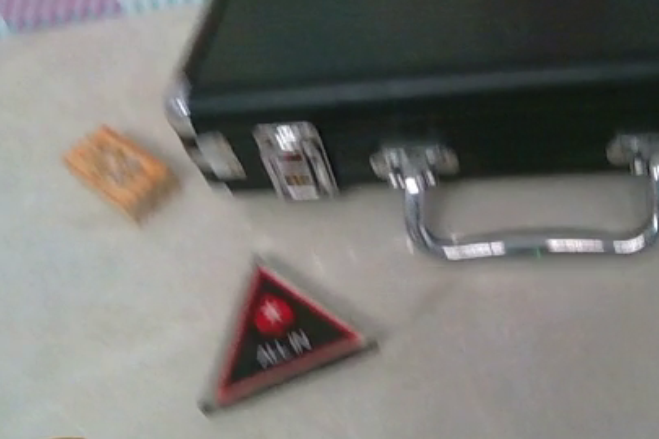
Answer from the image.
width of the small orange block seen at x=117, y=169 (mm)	34
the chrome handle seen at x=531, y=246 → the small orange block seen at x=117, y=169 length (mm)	202
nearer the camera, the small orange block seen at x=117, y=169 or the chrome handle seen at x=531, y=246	chrome handle
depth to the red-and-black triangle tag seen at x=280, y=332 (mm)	249
